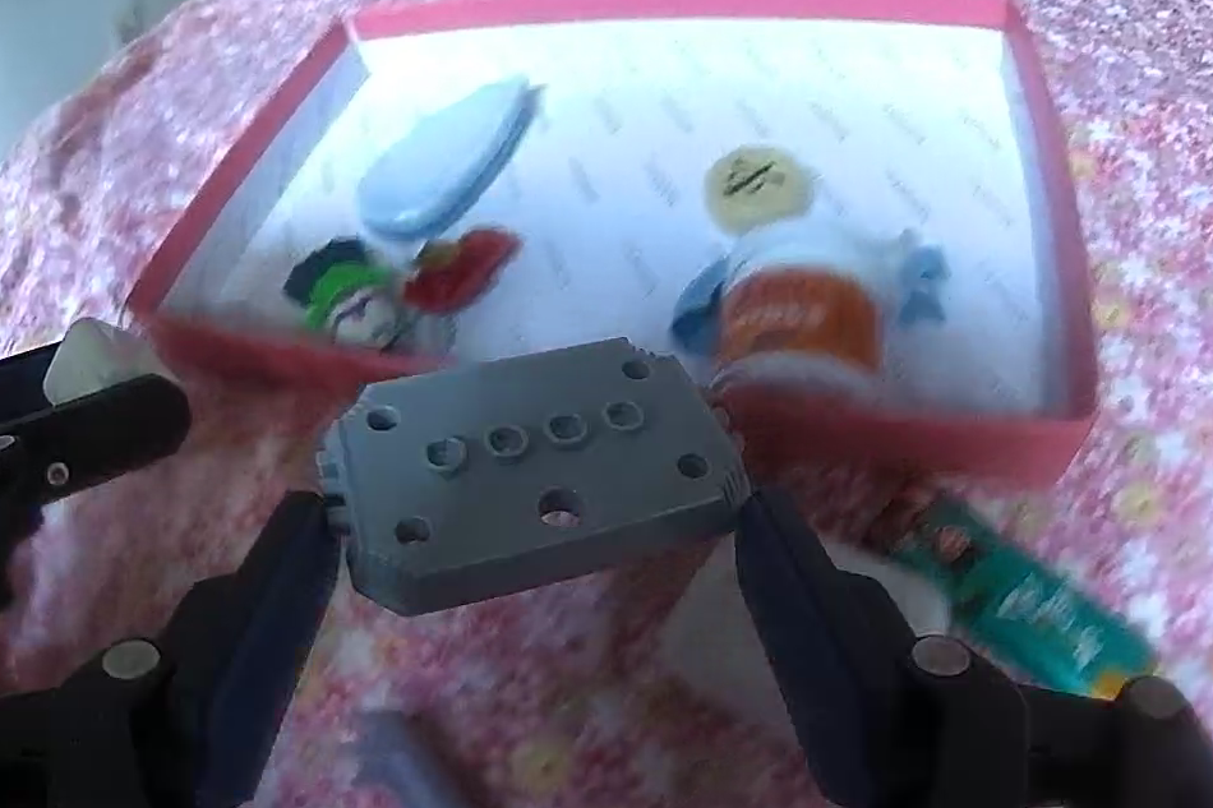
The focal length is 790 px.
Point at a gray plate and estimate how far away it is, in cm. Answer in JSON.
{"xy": [535, 490], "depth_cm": 11.6}
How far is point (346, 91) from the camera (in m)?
0.339
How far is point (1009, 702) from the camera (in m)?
0.064
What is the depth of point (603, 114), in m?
0.285
